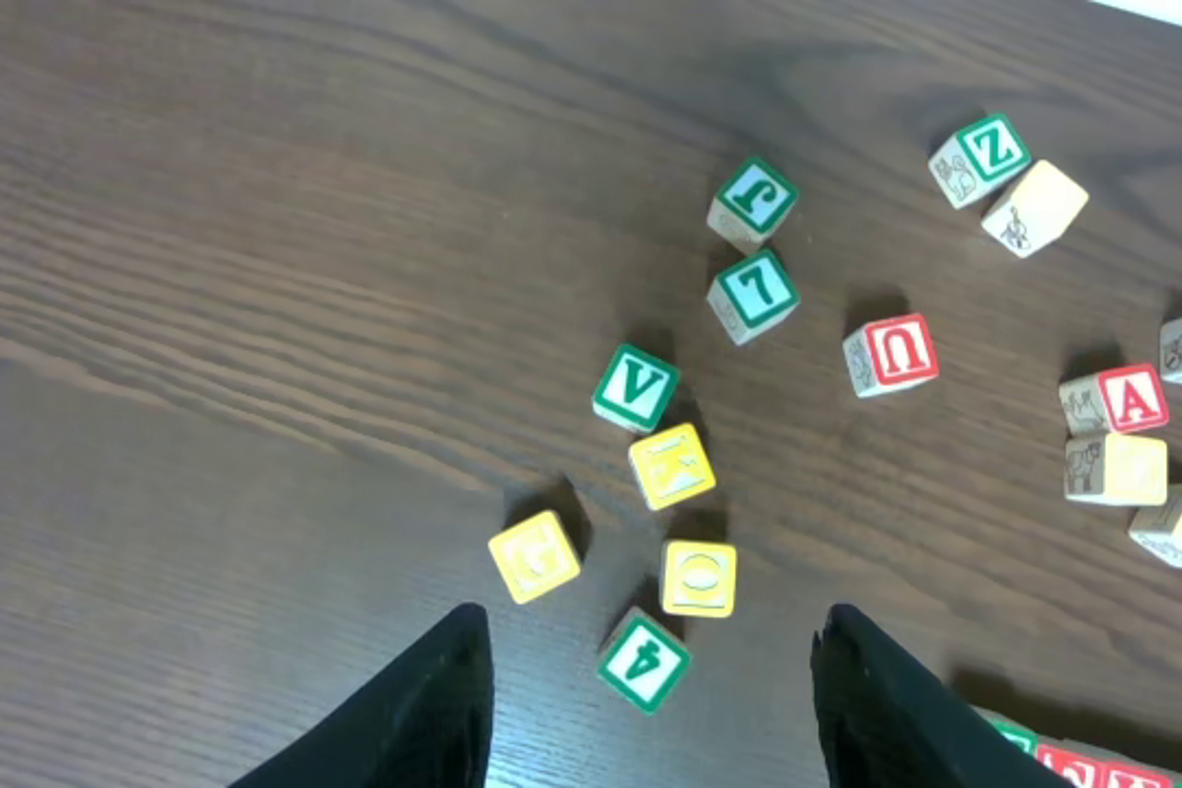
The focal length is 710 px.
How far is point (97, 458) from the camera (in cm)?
32.3
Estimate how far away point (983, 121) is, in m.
0.35
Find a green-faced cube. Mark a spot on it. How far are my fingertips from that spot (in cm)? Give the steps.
Where the fingertips would meet: pixel (641, 646), depth ~ 9.5 cm
Green-faced cube: pixel (646, 662), depth ~ 29.5 cm
Ahead = object depth - fingertip depth = 29.5 - 9.5 = 20.0 cm
Right of the fingertips ~ 0.0 cm
Down from the fingertips ~ 7.7 cm
Distance = sqrt(ahead**2 + right**2 + down**2) = sqrt(20.0**2 + 0.0**2 + 7.7**2) = 21.4 cm
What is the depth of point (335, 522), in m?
0.33
